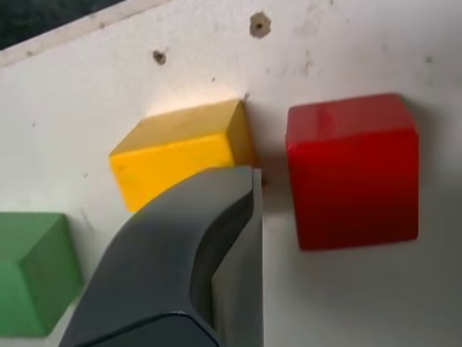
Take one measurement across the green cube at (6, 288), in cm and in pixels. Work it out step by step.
Real span ≈ 5.5 cm
Endpoints: (6, 213), (6, 336)
Span in the image = 336 − 213 = 123 px
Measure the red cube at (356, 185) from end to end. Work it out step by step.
Real span ≈ 5.3 cm
Endpoints: (347, 100), (364, 245)
Span in the image = √((364 − 347)² + (245 − 100)²) = 146 px
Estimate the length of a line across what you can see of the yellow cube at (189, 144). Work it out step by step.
Real span ≈ 5.3 cm
Endpoints: (114, 175), (247, 122)
Span in the image = √((247 − 114)² + (175 − 122)²) = 143 px
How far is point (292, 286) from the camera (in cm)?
22.6
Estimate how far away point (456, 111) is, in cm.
17.6
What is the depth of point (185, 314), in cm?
7.6
